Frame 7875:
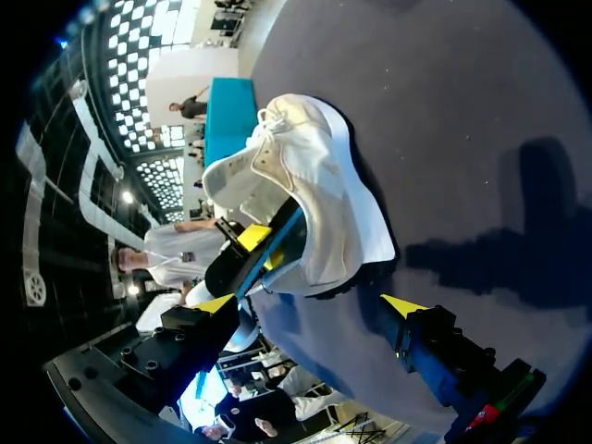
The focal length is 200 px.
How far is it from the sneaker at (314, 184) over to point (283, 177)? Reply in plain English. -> 0.026 meters
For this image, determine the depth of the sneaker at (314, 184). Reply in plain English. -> 0.160 meters.
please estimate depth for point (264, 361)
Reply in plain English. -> That's 3.020 meters.
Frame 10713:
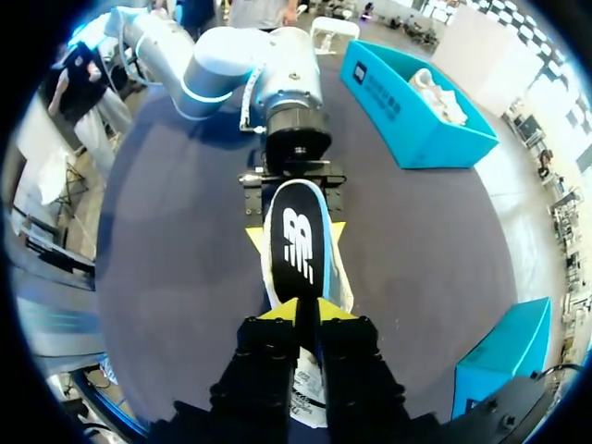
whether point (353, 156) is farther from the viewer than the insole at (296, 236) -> yep
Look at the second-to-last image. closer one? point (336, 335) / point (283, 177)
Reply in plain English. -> Point (283, 177) is closer.
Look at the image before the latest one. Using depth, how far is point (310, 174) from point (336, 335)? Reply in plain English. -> Straight line: 0.262 meters.
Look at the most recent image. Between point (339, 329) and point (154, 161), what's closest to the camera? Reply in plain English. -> It's point (339, 329).
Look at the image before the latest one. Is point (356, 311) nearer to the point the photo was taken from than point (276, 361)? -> yep
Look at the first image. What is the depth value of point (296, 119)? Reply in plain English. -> Roughly 0.202 meters from the viewpoint.
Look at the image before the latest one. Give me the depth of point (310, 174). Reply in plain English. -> Roughly 0.162 meters from the viewpoint.
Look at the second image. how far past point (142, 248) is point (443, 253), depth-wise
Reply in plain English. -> It's 0.061 meters farther away.
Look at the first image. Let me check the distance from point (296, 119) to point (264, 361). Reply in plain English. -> 4.008 meters
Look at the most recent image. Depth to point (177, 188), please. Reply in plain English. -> I'd estimate 0.273 meters.
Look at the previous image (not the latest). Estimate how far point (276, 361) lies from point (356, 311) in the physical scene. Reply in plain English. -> approx 3.888 meters
